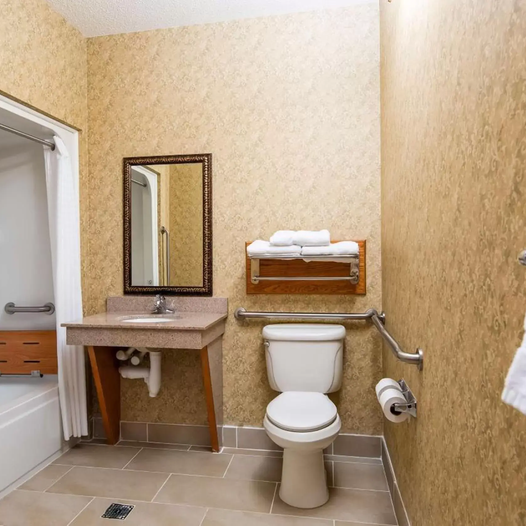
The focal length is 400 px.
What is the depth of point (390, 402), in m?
1.51
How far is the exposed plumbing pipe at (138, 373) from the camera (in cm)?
249.6
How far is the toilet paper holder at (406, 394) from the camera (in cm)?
149.9
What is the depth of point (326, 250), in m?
2.21
